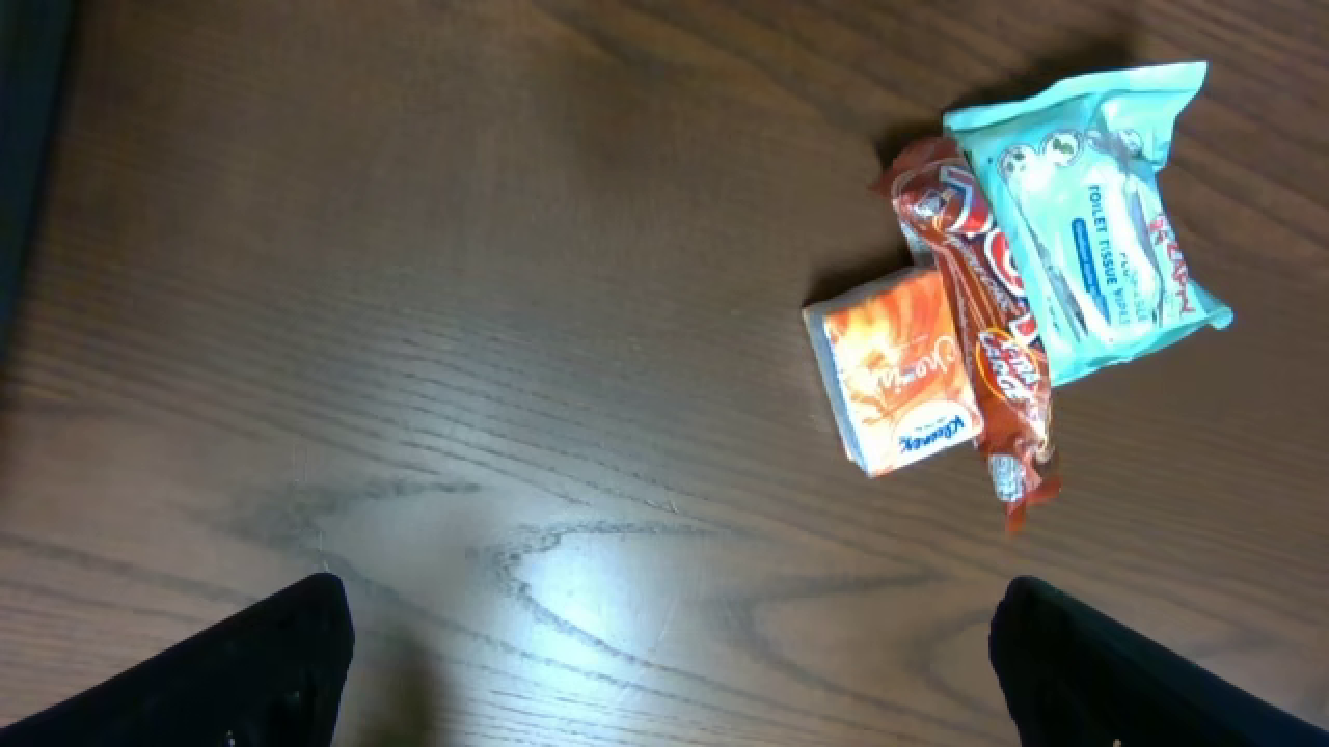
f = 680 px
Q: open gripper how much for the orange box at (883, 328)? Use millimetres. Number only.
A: 53
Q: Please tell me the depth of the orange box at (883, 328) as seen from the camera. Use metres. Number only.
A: 0.259
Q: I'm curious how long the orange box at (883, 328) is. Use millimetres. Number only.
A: 75
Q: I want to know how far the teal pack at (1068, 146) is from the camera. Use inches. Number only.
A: 9.9
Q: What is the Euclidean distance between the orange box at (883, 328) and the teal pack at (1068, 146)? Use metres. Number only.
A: 0.096
